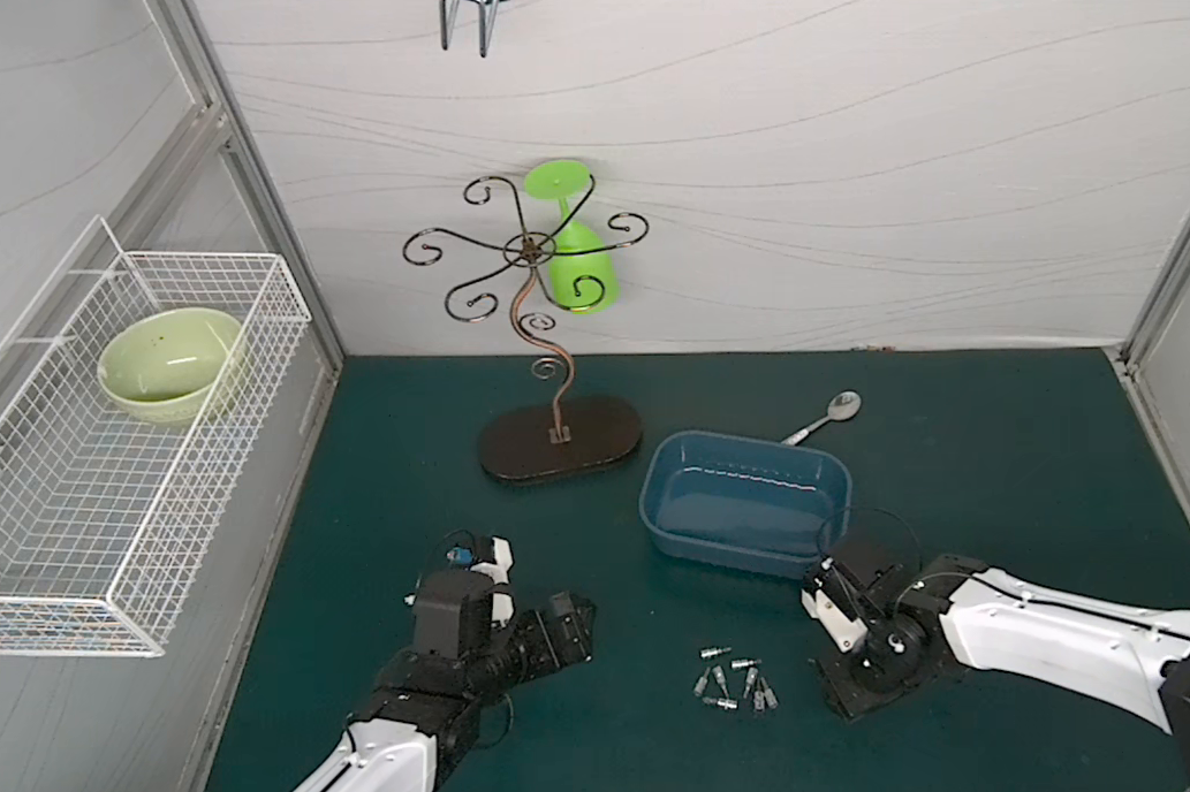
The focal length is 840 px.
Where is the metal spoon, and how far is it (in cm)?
(844, 404), 116.1 cm
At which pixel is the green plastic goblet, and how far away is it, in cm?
(581, 278), 84.6 cm
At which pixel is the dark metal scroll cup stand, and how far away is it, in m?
(528, 450), 1.093 m
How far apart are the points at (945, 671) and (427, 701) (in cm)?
40.0
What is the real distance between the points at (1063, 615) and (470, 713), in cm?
44.7
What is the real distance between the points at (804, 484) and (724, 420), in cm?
14.7
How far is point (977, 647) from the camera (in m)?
0.61
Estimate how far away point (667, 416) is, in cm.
116.1
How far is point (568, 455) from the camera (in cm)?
110.9
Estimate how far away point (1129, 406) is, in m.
1.19
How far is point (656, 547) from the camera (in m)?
1.02
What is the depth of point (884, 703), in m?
0.81
